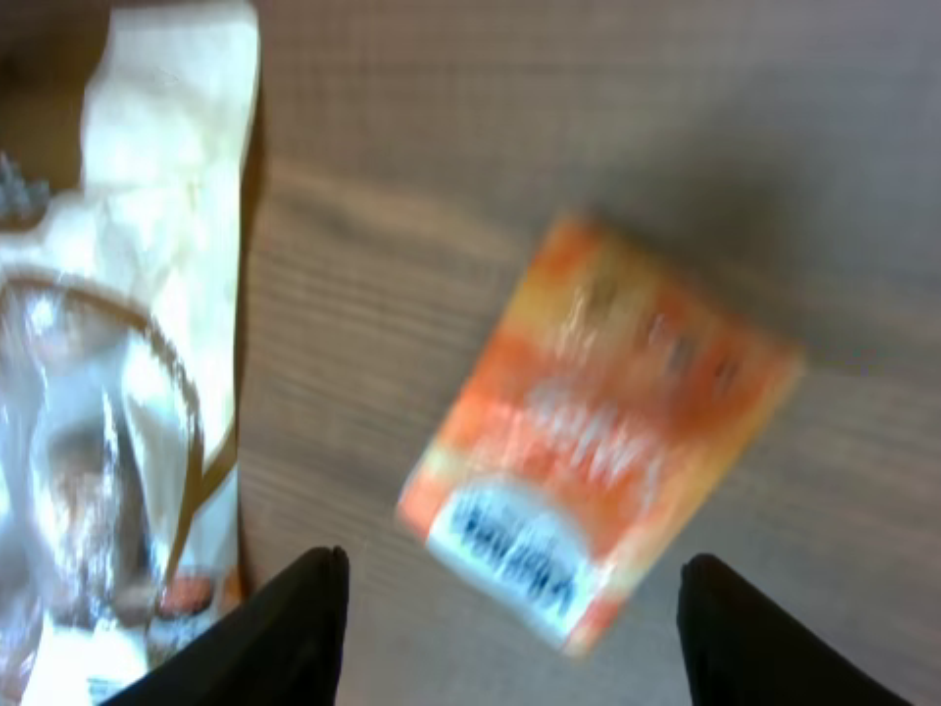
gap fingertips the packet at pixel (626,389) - 44 mm.
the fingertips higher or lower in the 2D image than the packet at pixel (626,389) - Lower.
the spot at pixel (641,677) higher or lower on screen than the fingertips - Lower.
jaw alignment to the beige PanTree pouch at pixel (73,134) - Left by 112 mm, then up by 55 mm.
